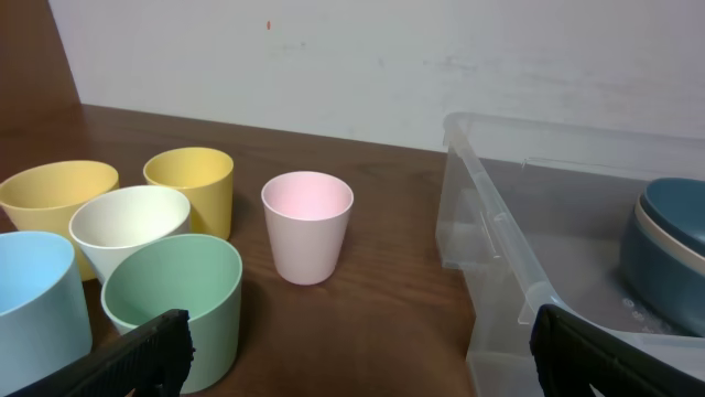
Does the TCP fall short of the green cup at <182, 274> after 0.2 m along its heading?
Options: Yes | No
No
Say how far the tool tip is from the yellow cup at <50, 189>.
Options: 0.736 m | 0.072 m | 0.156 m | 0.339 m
0.339 m
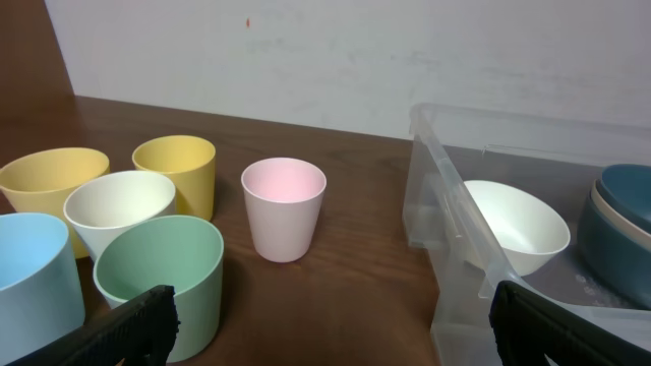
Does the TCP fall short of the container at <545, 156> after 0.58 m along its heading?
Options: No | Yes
No
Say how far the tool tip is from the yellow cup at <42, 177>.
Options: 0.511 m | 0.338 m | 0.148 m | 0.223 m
0.338 m
